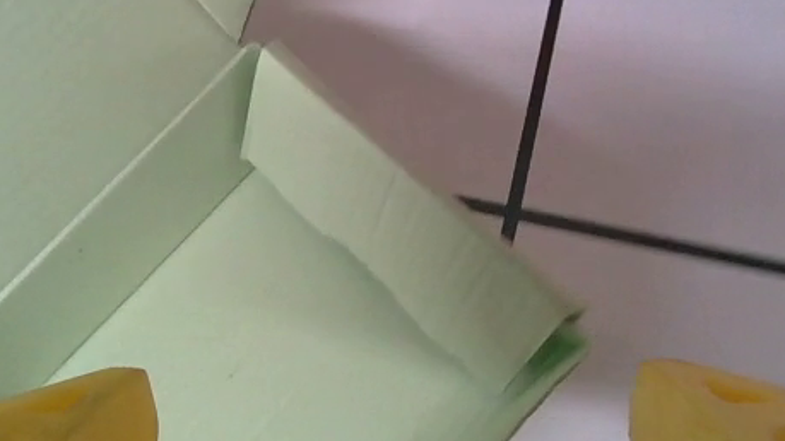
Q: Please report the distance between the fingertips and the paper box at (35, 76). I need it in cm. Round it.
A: 11
